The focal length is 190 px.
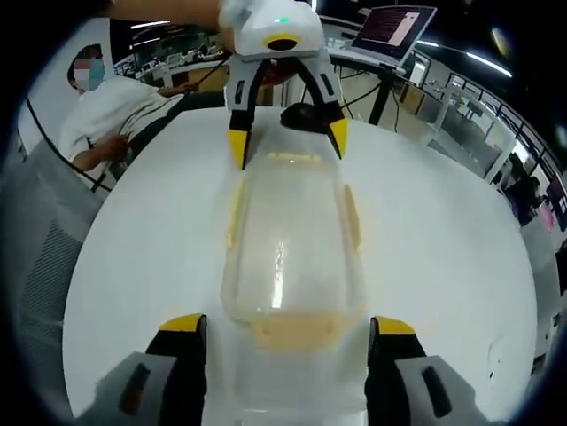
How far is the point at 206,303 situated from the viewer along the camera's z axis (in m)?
0.13

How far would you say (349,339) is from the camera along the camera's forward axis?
4.68 inches

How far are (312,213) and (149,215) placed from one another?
0.18m

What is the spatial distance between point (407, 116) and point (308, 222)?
375.5cm

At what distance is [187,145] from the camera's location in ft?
0.80

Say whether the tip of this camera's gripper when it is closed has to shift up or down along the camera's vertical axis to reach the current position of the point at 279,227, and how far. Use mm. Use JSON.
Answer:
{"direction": "up", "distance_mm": 54}

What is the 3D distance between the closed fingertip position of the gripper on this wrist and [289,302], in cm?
0.9

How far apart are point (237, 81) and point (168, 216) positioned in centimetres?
15.7

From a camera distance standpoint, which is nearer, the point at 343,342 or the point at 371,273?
the point at 343,342

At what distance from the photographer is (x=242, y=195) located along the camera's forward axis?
188 mm

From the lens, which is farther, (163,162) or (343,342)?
(163,162)

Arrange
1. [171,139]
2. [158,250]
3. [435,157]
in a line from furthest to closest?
[435,157]
[171,139]
[158,250]

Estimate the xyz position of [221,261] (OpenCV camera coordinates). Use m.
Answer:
(-0.053, 0.029, 0.149)

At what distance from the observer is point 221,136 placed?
0.26m

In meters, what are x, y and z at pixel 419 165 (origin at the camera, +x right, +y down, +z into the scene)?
(0.248, -0.112, 0.265)

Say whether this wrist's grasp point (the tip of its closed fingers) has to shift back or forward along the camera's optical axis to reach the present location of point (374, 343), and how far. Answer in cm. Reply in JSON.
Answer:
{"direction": "back", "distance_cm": 5.1}

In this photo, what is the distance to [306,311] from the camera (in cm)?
13.0

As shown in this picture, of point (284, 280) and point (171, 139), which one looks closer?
point (284, 280)

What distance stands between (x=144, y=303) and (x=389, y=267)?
0.23 m

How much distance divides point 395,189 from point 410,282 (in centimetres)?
12.8

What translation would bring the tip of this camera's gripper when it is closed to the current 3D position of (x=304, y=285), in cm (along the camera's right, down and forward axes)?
(0.4, -0.9, 1.4)

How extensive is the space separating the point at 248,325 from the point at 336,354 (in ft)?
0.23

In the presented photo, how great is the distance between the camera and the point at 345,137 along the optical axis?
18.0 cm

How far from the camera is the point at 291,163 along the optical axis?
0.22 m

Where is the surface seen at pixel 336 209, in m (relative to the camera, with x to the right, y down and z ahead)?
(0.053, -0.018, 0.186)

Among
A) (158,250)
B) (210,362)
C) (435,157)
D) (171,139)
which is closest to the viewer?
(210,362)

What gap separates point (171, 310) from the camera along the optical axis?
0.12m
